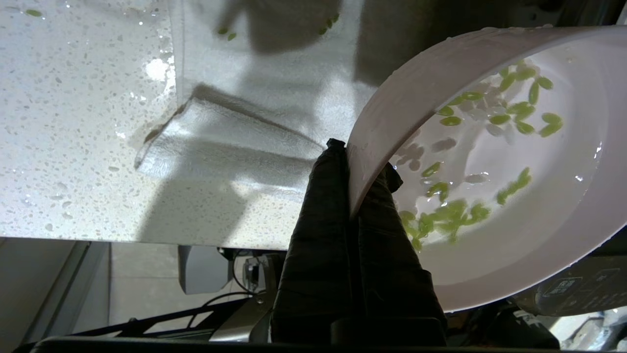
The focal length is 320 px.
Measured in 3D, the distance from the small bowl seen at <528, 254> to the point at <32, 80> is 36 cm.
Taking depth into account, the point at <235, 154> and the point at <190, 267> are 99 cm apart.
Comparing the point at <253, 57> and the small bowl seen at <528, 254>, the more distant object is the point at <253, 57>.
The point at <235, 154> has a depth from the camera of 30 cm.
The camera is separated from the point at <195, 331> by 40 cm.
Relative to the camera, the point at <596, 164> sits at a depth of 14 cm.
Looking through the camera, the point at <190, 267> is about 115 cm away.
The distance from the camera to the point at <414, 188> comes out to 16 cm.
